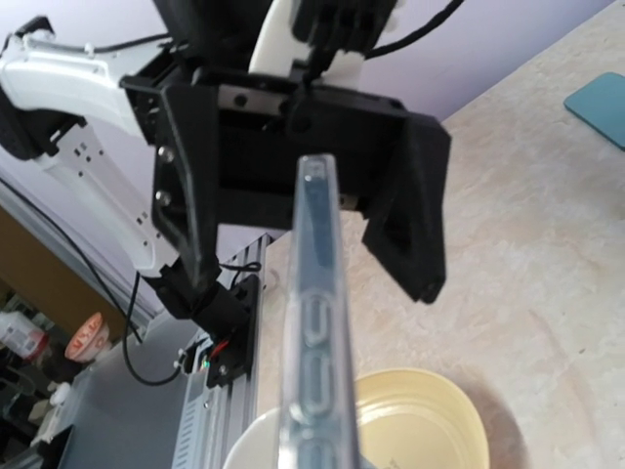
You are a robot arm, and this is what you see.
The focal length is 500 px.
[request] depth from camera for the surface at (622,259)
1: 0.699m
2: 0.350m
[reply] 2
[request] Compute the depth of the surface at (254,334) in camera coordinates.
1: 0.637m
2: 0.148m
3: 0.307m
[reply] 1
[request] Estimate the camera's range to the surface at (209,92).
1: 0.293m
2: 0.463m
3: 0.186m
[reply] 3
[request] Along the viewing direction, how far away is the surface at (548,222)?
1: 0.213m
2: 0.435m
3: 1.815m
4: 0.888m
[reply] 2
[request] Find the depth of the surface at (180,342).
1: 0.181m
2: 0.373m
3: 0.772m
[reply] 3
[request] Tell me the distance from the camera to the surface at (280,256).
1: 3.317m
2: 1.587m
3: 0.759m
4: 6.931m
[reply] 3
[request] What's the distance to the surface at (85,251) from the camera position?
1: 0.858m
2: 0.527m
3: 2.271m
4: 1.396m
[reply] 1
